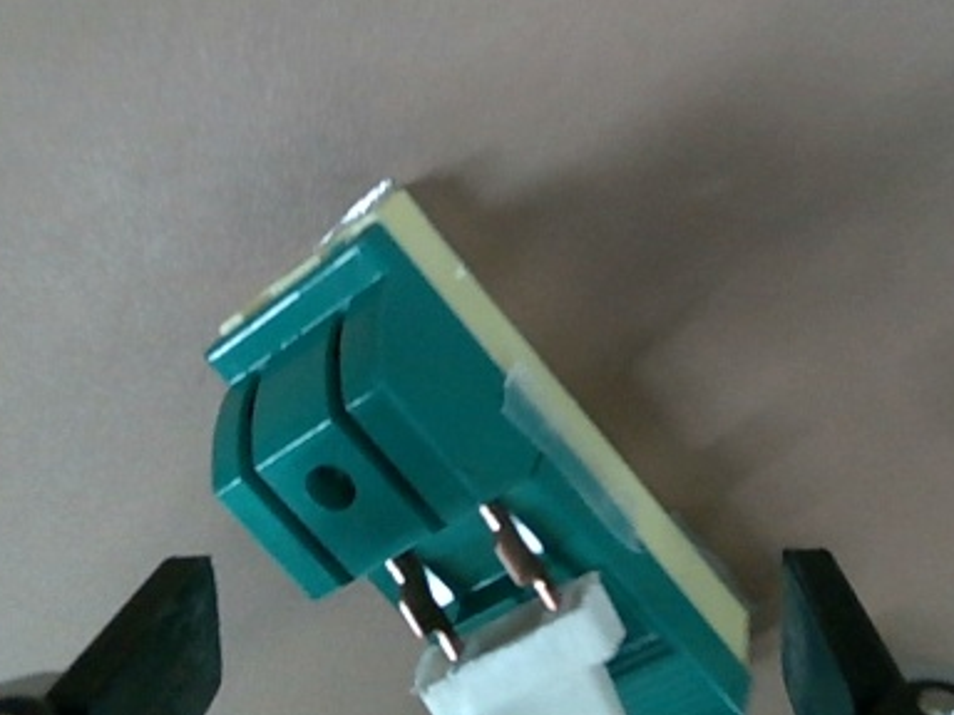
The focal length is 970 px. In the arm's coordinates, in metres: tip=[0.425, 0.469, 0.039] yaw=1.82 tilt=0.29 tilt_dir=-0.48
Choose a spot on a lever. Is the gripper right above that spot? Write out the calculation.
Lever: at (522, 688)
Spot straight below the gripper: (503, 566)
Offset right in the image ~ 0.004 m
Offset up in the image ~ -0.021 m
Image right, in the arm's axes = (cos(yaw), sin(yaw)) = (cos(1.82), sin(1.82)) = (-0.247, 0.969)
Image up, in the arm's axes = (-sin(yaw), cos(yaw)) = (-0.969, -0.247)
Move = offset right * image right + offset up * image up = 0.004 * (-0.247, 0.969) + (-0.021) * (-0.969, -0.247) = (0.019, 0.009) m
Goal = tip + move = (0.425, 0.469) + (0.019, 0.009) = (0.444, 0.478) m
Distance to move = sqrt(0.019**2 + 0.009**2) = 0.021 m
Lined up (within 0.02 m)? 0.021 >= 0.02, so no
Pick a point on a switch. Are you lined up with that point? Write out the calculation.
Switch: at (416, 408)
Spot straight below the gripper: (503, 566)
Offset right in the image ~ -0.011 m
Offset up in the image ~ 0.033 m
Image right, in the arm's axes = (cos(yaw), sin(yaw)) = (cos(1.82), sin(1.82)) = (-0.247, 0.969)
Image up, in the arm's axes = (-sin(yaw), cos(yaw)) = (-0.969, -0.247)
Move = offset right * image right + offset up * image up = -0.011 * (-0.247, 0.969) + 0.033 * (-0.969, -0.247) = (-0.029, -0.019) m
Goal = tip + move = (0.425, 0.469) + (-0.029, -0.019) = (0.396, 0.450) m
Distance to move = sqrt((-0.029)**2 + (-0.019)**2) = 0.035 m
Lined up (within 0.02 m)? 0.035 >= 0.02, so no
